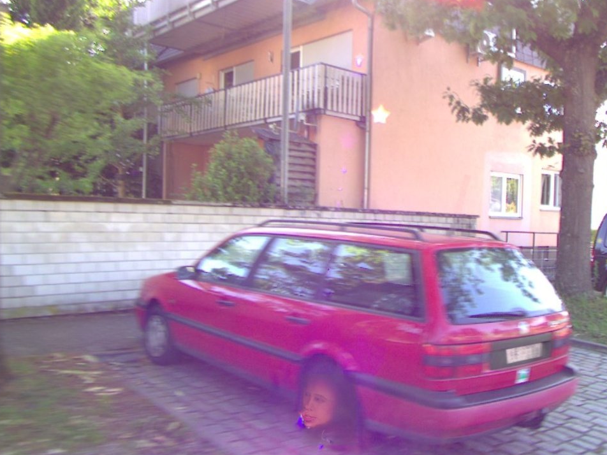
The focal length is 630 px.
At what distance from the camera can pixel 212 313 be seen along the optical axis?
17.7ft

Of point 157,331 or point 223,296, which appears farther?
point 157,331

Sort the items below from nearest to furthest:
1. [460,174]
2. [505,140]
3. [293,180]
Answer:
[293,180], [460,174], [505,140]

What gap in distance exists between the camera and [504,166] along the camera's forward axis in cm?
1882

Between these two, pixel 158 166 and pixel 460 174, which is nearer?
pixel 460 174

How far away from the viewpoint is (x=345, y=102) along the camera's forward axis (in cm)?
1483

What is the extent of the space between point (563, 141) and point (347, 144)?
6.28 meters

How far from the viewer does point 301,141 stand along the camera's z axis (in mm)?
14380

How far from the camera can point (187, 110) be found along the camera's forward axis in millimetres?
16672

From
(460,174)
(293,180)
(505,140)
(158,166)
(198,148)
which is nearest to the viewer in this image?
(293,180)

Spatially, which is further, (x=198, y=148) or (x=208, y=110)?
(x=198, y=148)

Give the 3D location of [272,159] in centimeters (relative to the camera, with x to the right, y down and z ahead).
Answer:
(-67, -143, 1395)

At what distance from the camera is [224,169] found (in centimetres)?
1315

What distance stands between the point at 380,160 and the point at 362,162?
17.9 inches

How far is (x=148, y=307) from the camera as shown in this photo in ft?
21.5

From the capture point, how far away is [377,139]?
15309mm

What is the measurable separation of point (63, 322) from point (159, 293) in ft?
6.33

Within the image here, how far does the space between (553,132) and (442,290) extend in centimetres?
857

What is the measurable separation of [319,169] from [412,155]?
2.95m

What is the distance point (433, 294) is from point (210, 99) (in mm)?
16194

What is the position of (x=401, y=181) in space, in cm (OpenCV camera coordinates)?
(249, -113, 1595)

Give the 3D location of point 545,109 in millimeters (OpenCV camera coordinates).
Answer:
(4376, -2053, 11285)

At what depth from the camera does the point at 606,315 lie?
884 cm
